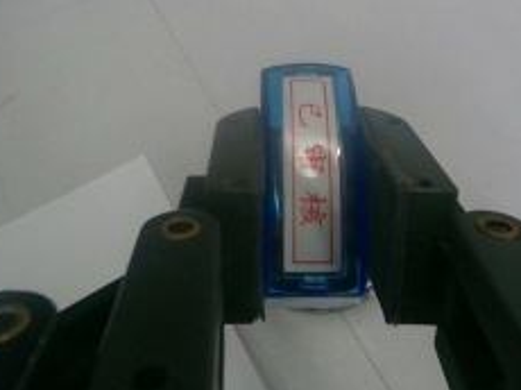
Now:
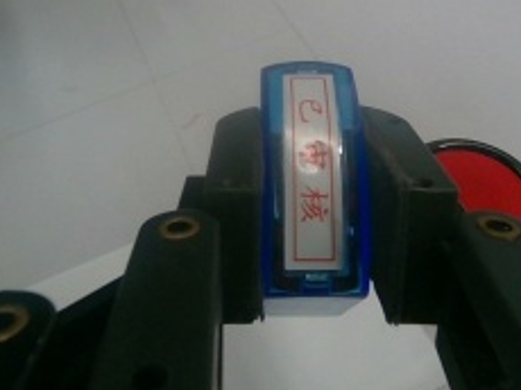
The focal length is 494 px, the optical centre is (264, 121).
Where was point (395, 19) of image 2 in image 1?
out of view
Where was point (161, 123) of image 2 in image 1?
out of view
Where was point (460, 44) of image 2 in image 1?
[334, 1]
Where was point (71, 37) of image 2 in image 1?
out of view
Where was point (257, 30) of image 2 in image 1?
out of view
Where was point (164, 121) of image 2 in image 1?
out of view
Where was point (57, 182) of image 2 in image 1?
out of view
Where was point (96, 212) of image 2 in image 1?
out of view
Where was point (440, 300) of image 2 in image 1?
on the gripper
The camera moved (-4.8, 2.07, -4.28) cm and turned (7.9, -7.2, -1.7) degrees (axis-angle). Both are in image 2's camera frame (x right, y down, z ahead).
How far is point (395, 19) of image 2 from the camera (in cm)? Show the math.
Match in image 1: out of view, so can't triangulate
Estimated depth ≈ 30.4 cm
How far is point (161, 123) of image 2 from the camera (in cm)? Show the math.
Match in image 1: out of view, so can't triangulate
Estimated depth ≈ 27.3 cm
